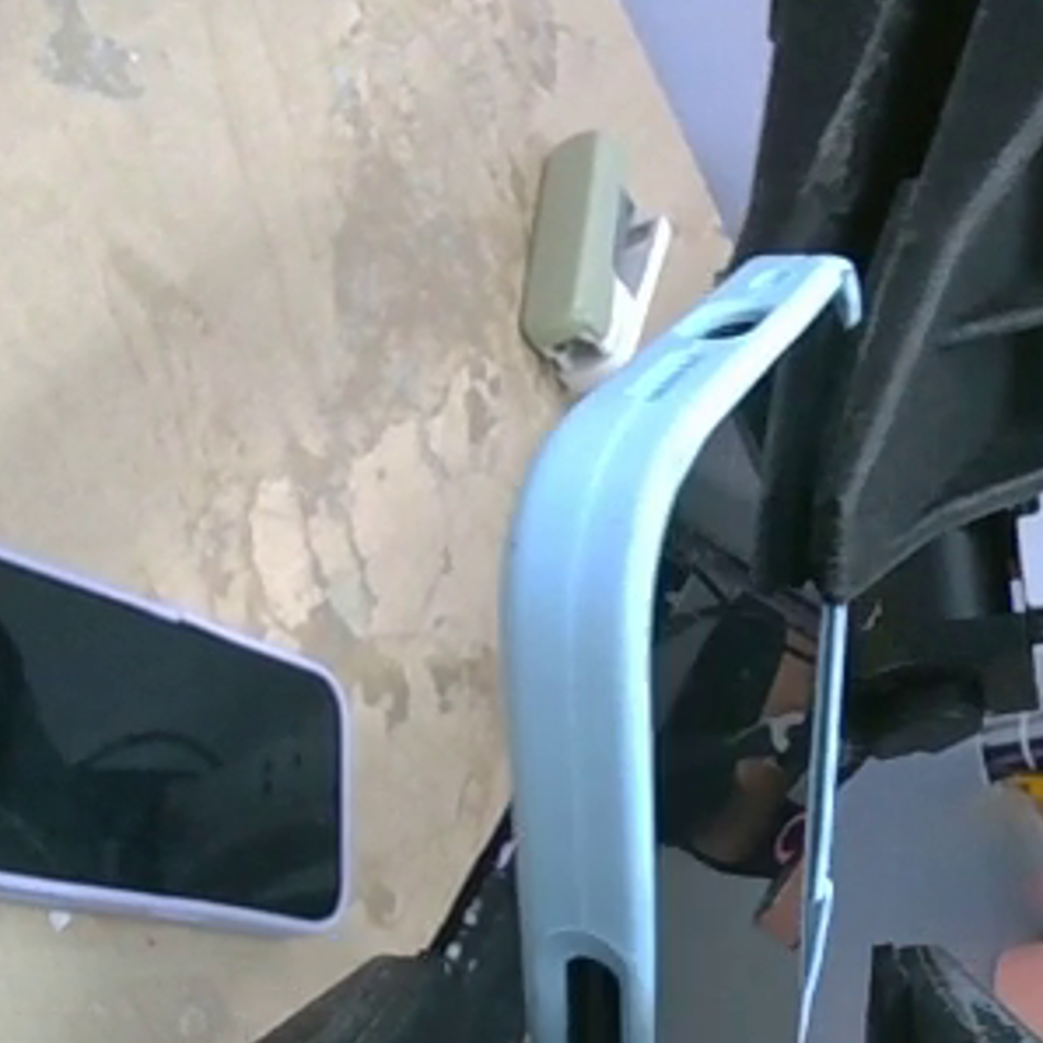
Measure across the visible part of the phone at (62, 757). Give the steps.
True size ~ 7.6 cm
Edge pixels: (39, 905), (90, 584)
Apparent size = sqrt((90 - 39)**2 + (905 - 584)**2) = 325 px
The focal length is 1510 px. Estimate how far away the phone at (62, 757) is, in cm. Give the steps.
Depth = focal length * true size / apparent size = 1510 * 7.6 / 325 = 35.3 cm
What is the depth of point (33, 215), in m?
0.369
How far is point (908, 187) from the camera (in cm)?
17.3
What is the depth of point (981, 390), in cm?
20.0
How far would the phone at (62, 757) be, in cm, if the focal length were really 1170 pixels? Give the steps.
Depth = focal length * true size / apparent size = 1170 * 7.6 / 325 = 27.4 cm
